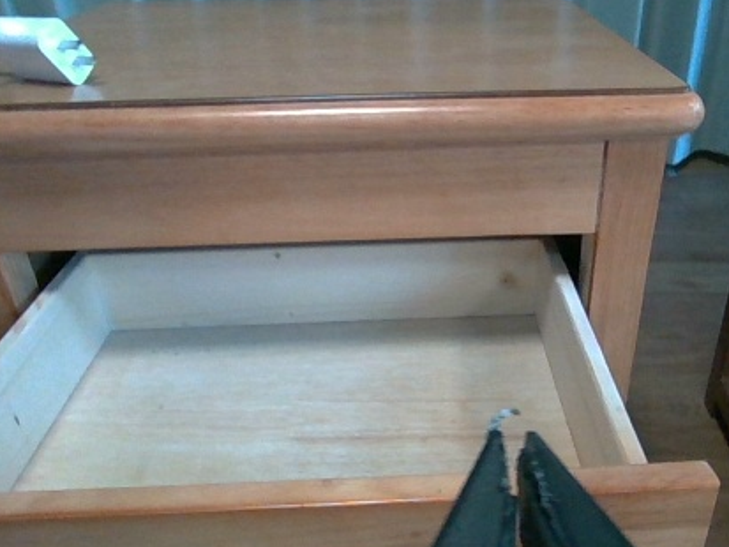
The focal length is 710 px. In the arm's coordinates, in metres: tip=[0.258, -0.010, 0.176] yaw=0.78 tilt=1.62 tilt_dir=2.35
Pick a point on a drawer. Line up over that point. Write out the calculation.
Drawer: at (299, 503)
Going straight down, the gripper lands: below the image
Gap right in the image: about -0.064 m
Gap up in the image: about 0.116 m
Image right, in the arm's axes = (cos(yaw), sin(yaw)) = (cos(0.78), sin(0.78)) = (0.711, 0.703)
Image up, in the arm's axes = (-sin(yaw), cos(yaw)) = (-0.703, 0.711)
Move = gap right * image right + gap up * image up = -0.064 * (0.711, 0.703) + 0.116 * (-0.703, 0.711) = (-0.127, 0.037) m
Target = tip + move = (0.258, -0.010) + (-0.127, 0.037) = (0.131, 0.027) m
Distance to move = sqrt((-0.127)^2 + 0.037^2) = 0.132 m
Lined up already (within 0.02 m)? 0.132 >= 0.02, so no
